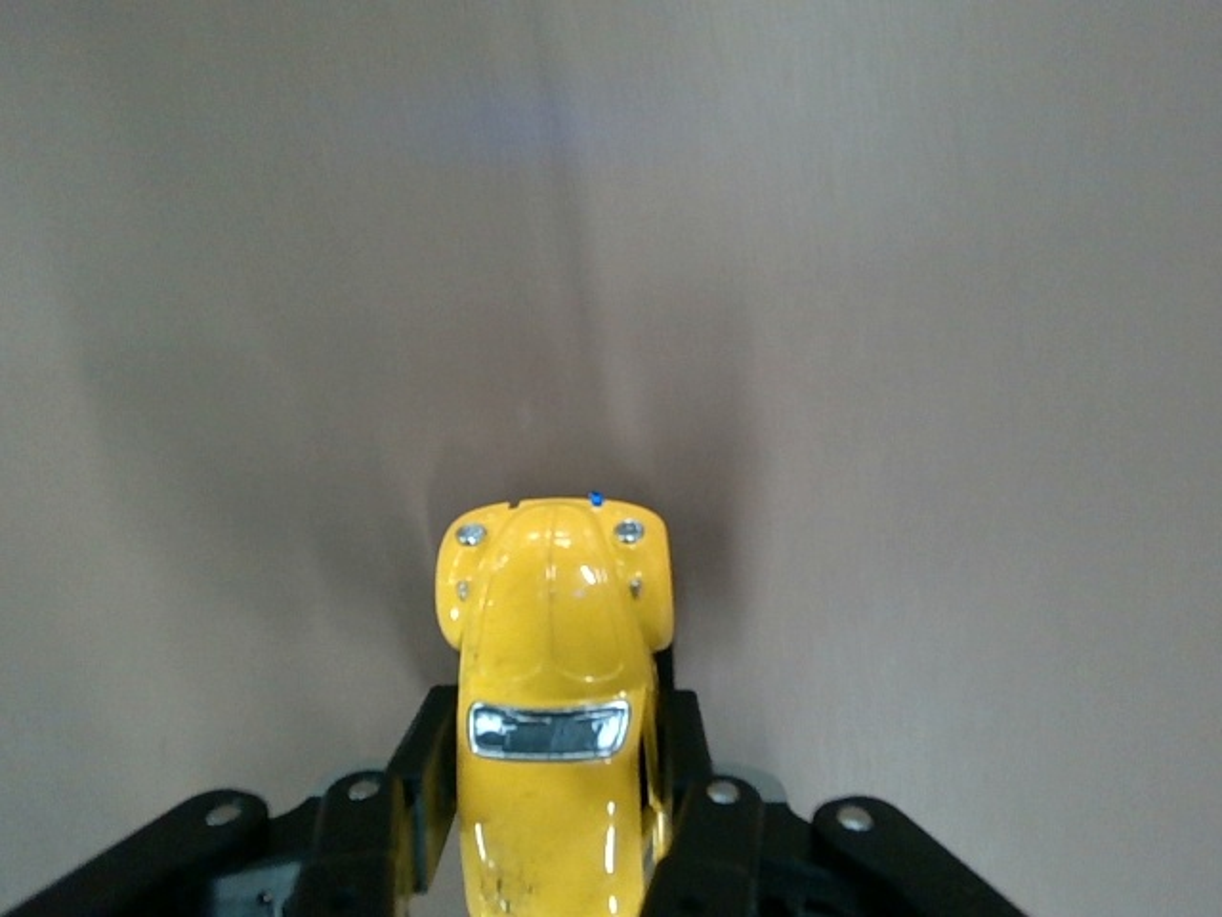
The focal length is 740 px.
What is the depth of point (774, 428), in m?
0.148
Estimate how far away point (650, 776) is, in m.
0.137
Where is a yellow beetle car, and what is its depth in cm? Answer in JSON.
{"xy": [554, 587], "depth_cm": 13.3}
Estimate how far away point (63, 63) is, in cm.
14.3
